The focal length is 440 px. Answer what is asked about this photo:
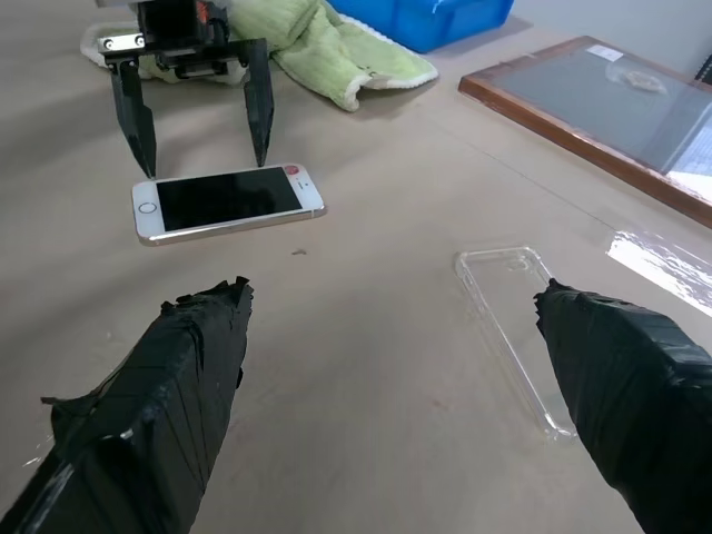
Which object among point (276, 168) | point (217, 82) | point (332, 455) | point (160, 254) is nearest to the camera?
point (332, 455)

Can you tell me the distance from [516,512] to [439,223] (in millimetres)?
181

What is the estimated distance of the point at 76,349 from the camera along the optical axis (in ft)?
0.662

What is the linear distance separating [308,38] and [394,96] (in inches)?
3.85

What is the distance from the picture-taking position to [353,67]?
0.374 meters

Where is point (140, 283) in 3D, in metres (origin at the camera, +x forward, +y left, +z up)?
(0.233, 0.111, -0.008)

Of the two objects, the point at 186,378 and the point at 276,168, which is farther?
the point at 276,168

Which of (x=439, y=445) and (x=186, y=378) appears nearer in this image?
(x=186, y=378)

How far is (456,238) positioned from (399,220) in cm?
4.0

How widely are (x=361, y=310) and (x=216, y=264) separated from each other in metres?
0.086

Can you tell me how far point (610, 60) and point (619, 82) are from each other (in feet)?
0.248

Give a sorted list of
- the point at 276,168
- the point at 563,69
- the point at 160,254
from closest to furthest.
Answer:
the point at 160,254 → the point at 276,168 → the point at 563,69

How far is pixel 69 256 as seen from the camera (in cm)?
23.8

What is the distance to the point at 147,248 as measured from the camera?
25.1 centimetres

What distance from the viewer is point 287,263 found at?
0.259 meters

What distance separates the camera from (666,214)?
0.360 meters

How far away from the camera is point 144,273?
0.238m

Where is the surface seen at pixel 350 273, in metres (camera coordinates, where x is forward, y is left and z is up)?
(0.259, -0.001, -0.004)

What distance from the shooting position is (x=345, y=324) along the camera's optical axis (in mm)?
233

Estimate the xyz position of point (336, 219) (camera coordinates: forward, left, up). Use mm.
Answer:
(290, 9, 31)

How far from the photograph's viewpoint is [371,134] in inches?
14.84

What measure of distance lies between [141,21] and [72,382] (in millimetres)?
195

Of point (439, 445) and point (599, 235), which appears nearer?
point (439, 445)
